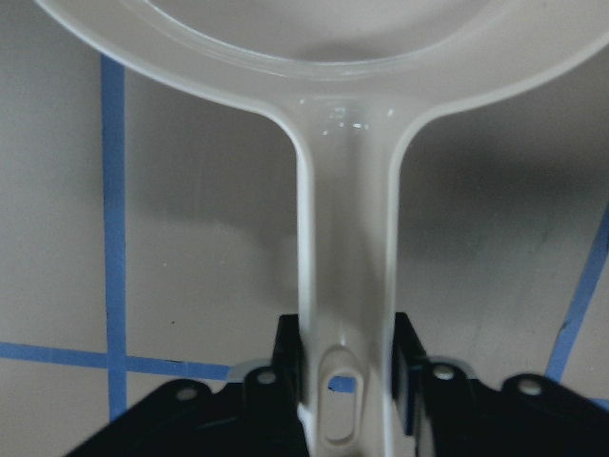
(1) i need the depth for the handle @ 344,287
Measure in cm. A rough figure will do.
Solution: 15
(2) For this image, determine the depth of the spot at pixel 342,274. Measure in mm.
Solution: 148
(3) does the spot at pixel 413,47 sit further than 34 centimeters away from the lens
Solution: no
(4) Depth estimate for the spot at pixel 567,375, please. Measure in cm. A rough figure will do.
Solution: 25
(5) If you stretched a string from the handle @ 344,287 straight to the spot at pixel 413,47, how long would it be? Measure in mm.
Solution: 100
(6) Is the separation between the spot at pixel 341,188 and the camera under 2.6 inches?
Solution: no
